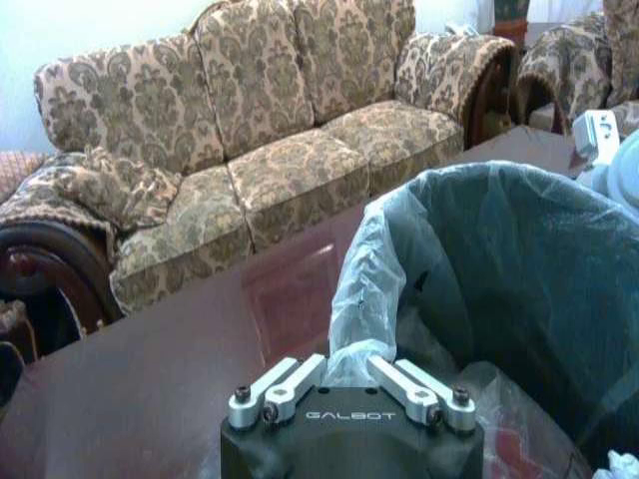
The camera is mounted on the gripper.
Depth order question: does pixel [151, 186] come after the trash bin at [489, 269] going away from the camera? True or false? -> true
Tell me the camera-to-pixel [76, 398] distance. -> 72.5 cm
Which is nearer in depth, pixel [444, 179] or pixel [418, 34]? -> pixel [444, 179]
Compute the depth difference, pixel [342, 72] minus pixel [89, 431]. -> 128.8 cm
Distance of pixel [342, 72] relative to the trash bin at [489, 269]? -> 179.4 cm
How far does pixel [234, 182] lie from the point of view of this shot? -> 160.1 cm
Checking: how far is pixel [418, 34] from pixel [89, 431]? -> 215.5 cm
